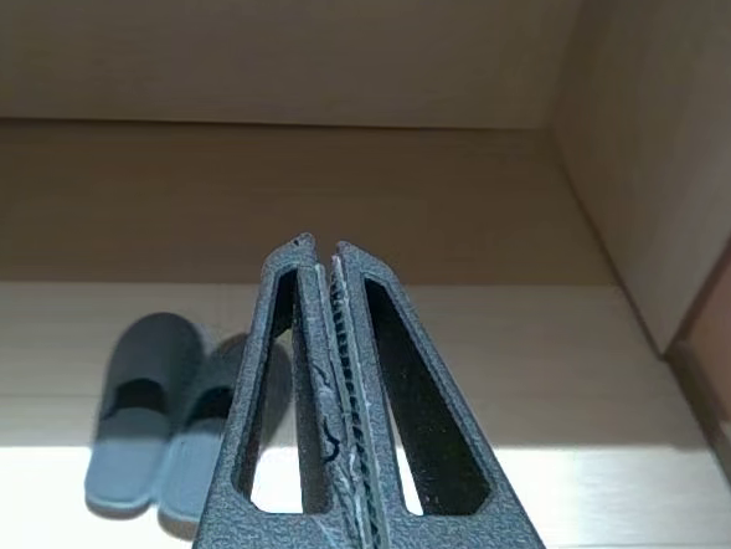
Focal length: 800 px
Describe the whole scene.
A gripper with two tapered, hollow fingers points towards a pale wood-look surface with plain panels at the back and on the right. A pair of slippers lies to the left, partly hidden by the gripper. Bright light falls across the nearest part of the surface, while the back is in shadow.

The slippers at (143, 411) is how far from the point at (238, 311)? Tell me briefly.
About 7.9 in.

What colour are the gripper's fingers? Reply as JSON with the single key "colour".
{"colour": "grey"}

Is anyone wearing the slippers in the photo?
No, nobody is wearing them.

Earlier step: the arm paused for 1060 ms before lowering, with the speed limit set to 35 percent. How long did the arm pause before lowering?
The arm paused for 1060 ms before lowering.

